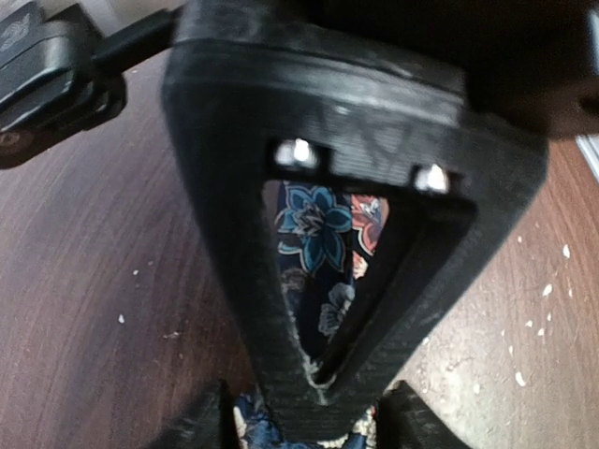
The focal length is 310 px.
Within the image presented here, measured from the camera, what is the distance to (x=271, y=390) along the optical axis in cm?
5.9

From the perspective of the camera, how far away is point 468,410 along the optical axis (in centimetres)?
9.2

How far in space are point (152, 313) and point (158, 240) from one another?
0.035 metres

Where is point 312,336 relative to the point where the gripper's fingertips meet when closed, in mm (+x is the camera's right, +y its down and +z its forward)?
(0, -21, 2)

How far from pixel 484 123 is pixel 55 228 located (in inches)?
7.46

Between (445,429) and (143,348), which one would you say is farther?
(143,348)

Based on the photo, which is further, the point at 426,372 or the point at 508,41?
the point at 426,372

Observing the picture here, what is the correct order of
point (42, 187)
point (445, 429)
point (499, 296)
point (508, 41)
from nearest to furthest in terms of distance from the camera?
point (508, 41) → point (445, 429) → point (499, 296) → point (42, 187)

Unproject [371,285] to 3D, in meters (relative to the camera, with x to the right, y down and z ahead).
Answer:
(0.014, 0.011, 0.068)

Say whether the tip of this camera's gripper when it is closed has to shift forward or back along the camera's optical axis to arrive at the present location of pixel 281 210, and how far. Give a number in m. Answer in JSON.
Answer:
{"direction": "forward", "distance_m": 0.030}

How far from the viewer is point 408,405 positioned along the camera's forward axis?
0.247ft

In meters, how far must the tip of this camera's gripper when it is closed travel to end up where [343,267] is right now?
0.045

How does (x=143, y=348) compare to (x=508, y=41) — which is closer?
(x=508, y=41)

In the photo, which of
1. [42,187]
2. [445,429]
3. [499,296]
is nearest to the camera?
[445,429]

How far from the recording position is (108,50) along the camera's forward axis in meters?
0.048

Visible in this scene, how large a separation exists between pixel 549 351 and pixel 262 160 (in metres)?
0.140

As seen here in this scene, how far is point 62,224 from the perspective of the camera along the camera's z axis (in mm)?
136

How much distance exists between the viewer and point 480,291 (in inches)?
4.68

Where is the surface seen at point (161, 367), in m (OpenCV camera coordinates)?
(-0.054, 0.049, 0.101)

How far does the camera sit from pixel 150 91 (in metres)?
0.205

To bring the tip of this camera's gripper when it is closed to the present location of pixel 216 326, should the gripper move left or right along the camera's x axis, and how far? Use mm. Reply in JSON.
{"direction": "left", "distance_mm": 35}

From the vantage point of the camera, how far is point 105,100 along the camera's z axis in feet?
0.181

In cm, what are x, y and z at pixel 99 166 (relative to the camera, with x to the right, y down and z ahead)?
(-12.6, -4.1, 16.0)

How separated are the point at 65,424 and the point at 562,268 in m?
0.236

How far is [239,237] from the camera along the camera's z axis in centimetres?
4.5

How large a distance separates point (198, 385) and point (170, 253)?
0.058 metres
